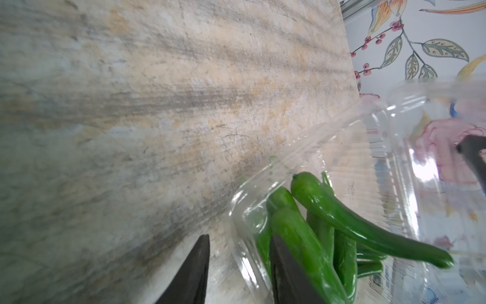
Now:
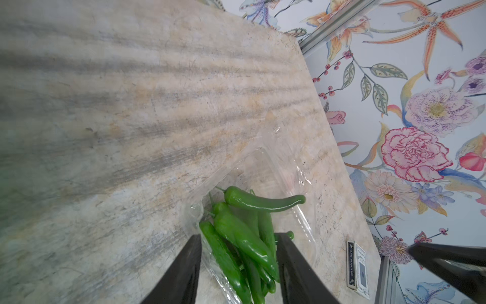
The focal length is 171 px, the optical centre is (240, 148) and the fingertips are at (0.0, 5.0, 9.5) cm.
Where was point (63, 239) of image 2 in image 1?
[5, 198]
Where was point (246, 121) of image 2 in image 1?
[290, 76]
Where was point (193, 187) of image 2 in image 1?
[229, 147]
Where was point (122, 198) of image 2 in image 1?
[126, 141]
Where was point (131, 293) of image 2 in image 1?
[135, 300]
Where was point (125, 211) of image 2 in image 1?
[130, 163]
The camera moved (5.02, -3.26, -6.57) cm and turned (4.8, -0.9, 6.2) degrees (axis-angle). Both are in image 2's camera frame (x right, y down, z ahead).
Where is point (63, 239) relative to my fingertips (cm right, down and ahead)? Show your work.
Same point in image 1: (5, 198)
Lens distortion: small
Corrected for the turn = (5, 198) rotated by (-4.8, 0.9, -6.2) degrees = (12, 238)
Shift in x = 12 - 63 = -51 px
Pixels from centre = 12 - 240 = -228 px
Depth = (focal length × move right - pixels from centre × move ahead) / shift = (171 × 5.02 - (-228) × (-6.57)) / (-51) = (858.42 - 1497.96) / (-51) = -639.54 / (-51) = 12.5 cm
Right of the camera ≈ -13.0 cm
Down from the camera ≈ 6.3 cm
From the fingertips = (right, down, depth) - fingertips = (-13.0, 6.3, 12.5) - (0.0, 5.0, 9.5) = (-13.0, 1.3, 3.0) cm
Is that point where the fingertips would close? no
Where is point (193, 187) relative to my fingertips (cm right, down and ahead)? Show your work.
Same point in image 1: (229, 147)
Lens distortion: small
Corrected for the turn = (229, 147) rotated by (-4.8, 0.9, -6.2) degrees = (232, 162)
Shift in x = 232 - 193 = 39 px
Pixels from centre = 232 - 240 = -8 px
Depth = (focal length × move right - pixels from centre × move ahead) / shift = (171 × 5.02 - (-8) × (-6.57)) / 39 = (858.42 - 52.56) / 39 = 805.86 / 39 = 20.7 cm
Right of the camera ≈ -5.7 cm
Down from the camera ≈ 4.5 cm
From the fingertips = (right, down, depth) - fingertips = (-5.7, 4.5, 20.7) - (0.0, 5.0, 9.5) = (-5.7, -0.5, 11.2) cm
Is that point where the fingertips would close? no
